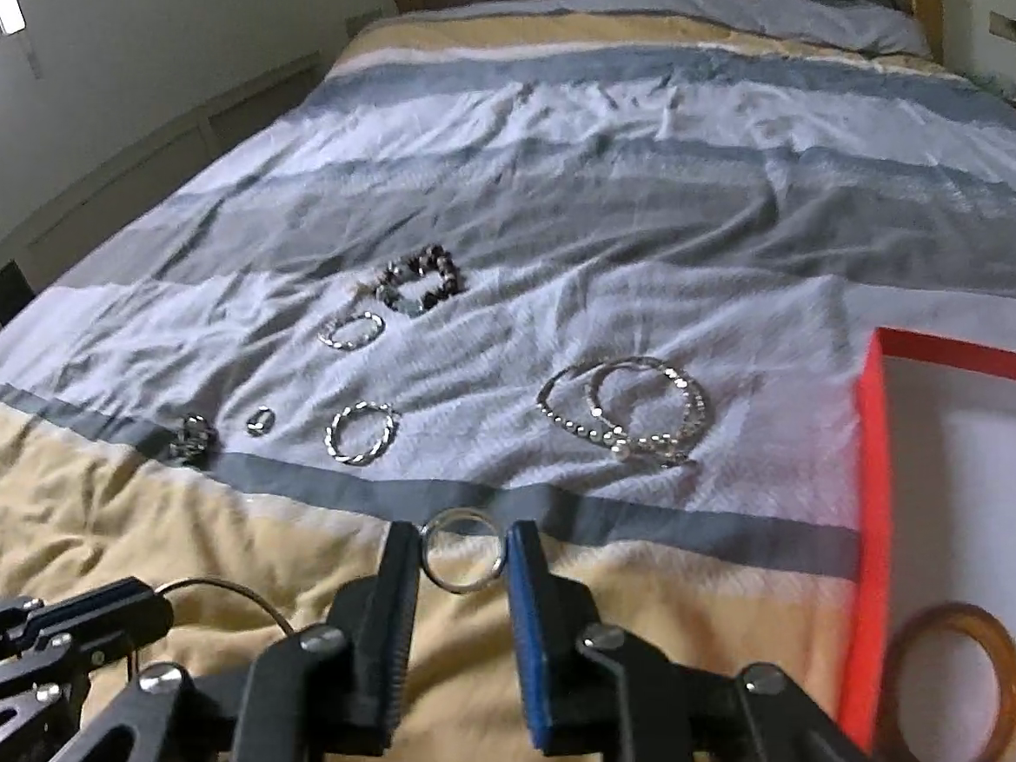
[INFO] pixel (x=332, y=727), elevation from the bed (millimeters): 118
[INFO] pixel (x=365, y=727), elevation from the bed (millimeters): 118
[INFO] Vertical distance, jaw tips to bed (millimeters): 74
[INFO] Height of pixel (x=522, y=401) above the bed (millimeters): 0
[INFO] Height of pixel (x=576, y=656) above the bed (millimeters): 108
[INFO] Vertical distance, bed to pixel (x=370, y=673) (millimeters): 114
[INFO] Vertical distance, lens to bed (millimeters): 188
